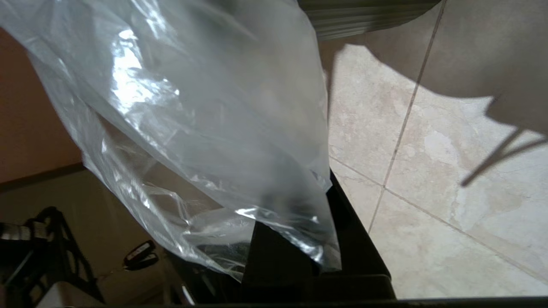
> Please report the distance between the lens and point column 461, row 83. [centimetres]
27.7
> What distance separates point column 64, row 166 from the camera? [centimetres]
68.6
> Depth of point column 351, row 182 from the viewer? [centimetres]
43.3
